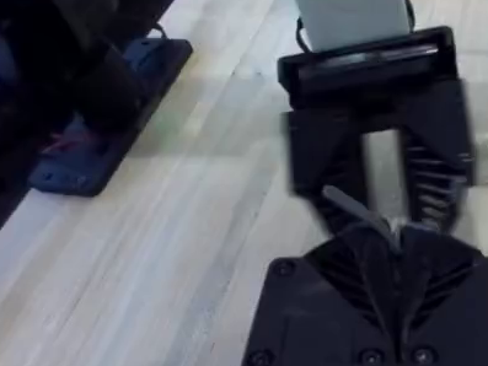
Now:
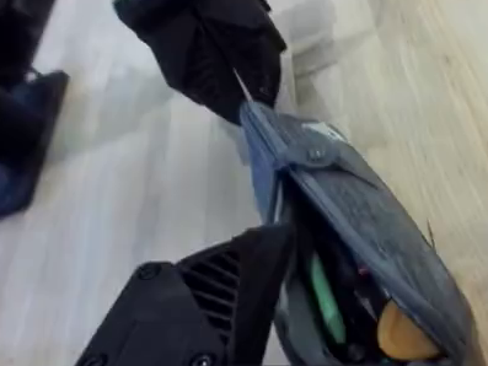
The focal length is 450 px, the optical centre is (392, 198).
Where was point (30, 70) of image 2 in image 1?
[155, 27]
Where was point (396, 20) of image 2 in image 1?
out of view
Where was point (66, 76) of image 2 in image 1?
[190, 50]
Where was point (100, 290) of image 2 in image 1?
[133, 356]
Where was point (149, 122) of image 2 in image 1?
[257, 153]
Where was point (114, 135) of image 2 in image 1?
[215, 151]
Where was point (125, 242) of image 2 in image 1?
[181, 305]
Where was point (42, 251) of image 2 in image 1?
[91, 264]
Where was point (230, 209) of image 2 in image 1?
hidden
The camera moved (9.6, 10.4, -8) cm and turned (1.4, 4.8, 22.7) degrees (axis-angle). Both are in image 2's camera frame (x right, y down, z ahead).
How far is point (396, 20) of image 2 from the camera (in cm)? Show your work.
In image 1: out of view, so can't triangulate
Depth ≈ 44.8 cm
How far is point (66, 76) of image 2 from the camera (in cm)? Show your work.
In image 1: (190, 50)
Lens distortion: small
Corrected for the turn = (190, 50) rotated by (-1.4, -4.8, -22.7) degrees = (103, 156)
Parallax in y = 156 - 76 = 80 px
Pixels from centre = 156 - 198 = -42 px
Depth = (focal length * move down - pixels from centre * move ahead) / parallax = (450 * 10.4 - (-42) * (-8)) / 80 = (4680 - 336) / 80 = 4344 / 80 = 54.3 cm
